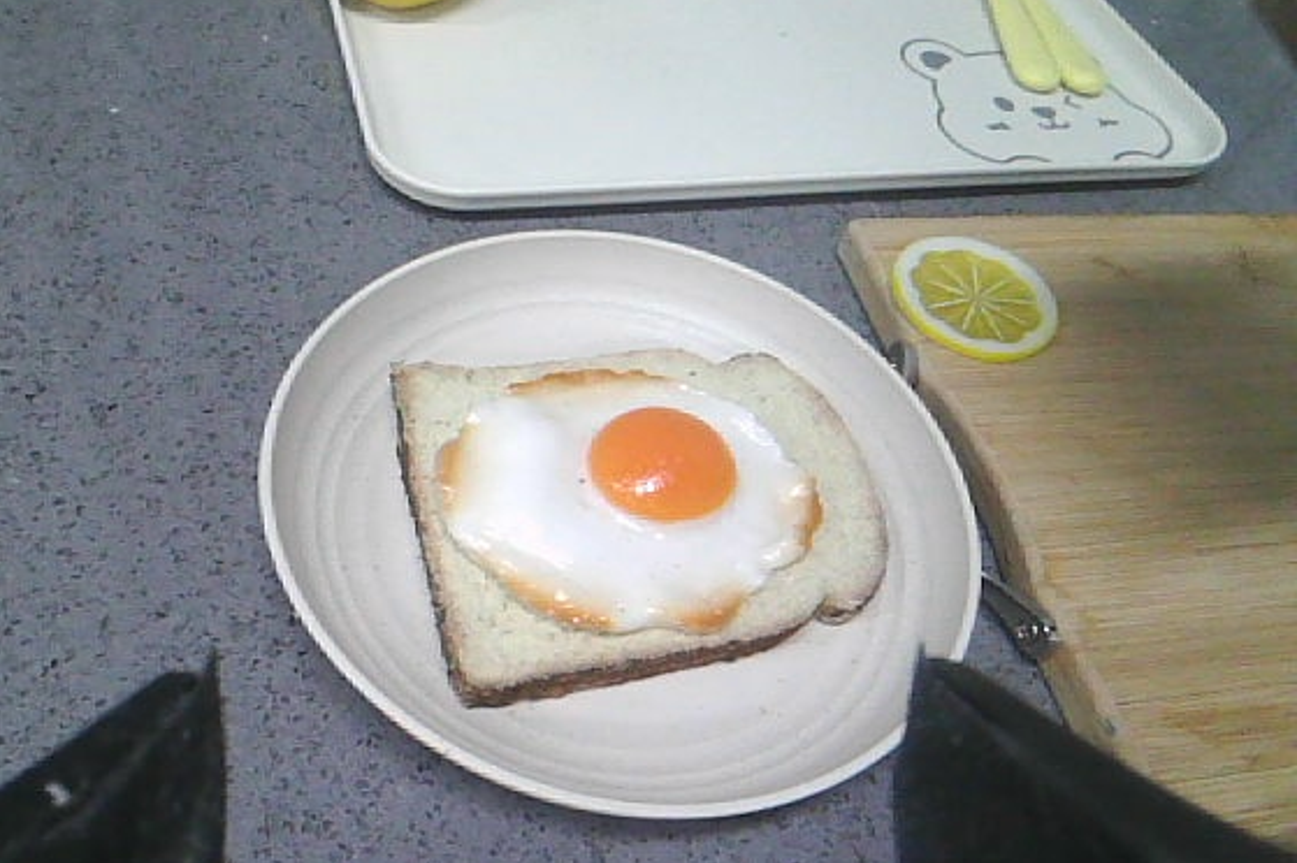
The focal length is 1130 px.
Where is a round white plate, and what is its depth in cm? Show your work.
Position in the image: (764, 731)
Edges: (273, 409), (966, 640)
Size in the image = √((966 - 273)² + (640 - 409)²) = 730 px
Actual size ≈ 19.5 cm
Depth = focal length × actual size / size in the image = 1130 × 19.5 / 730 = 30.2 cm
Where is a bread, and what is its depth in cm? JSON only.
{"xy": [511, 653], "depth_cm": 28.3}
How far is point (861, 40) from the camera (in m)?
0.535
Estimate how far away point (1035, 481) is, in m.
0.351
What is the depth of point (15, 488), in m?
0.311
